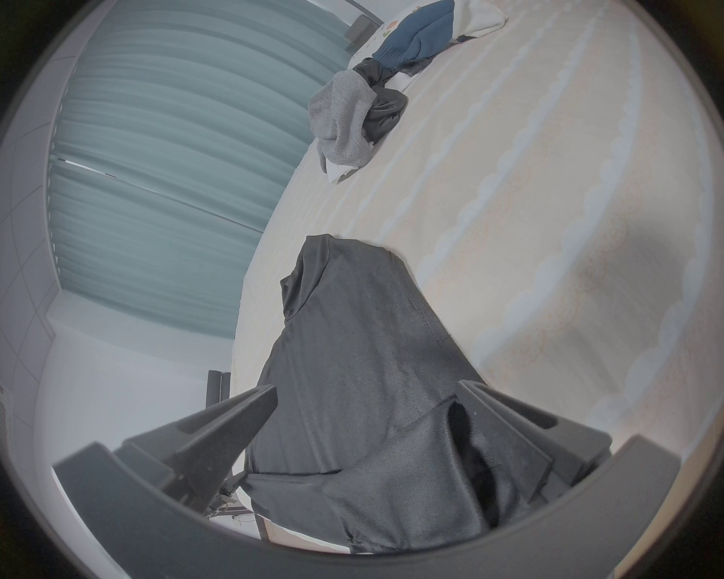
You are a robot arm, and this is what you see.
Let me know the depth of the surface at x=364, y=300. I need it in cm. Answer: 19.5 centimetres
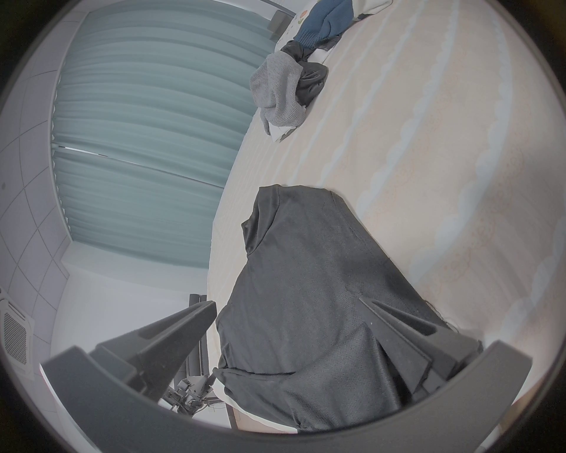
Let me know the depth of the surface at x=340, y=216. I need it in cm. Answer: 15.2 centimetres
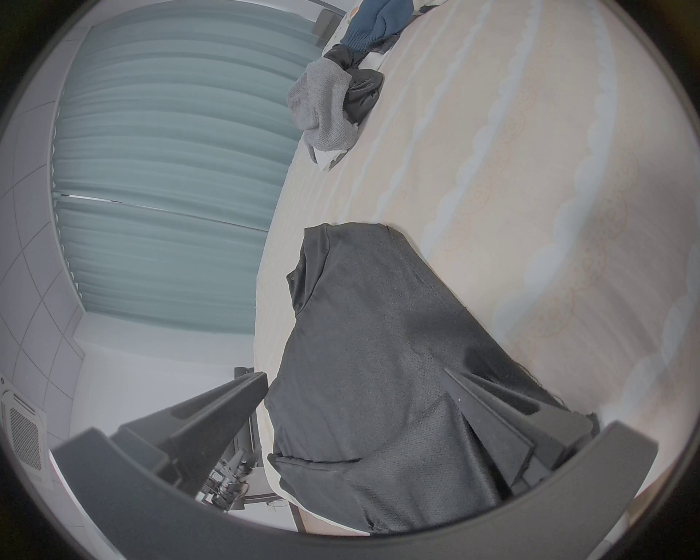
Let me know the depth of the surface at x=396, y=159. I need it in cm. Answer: 17.9 centimetres
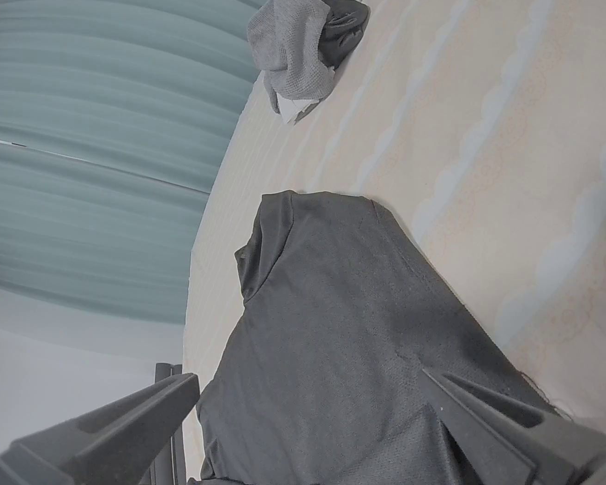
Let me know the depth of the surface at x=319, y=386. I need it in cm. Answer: 17.3 centimetres
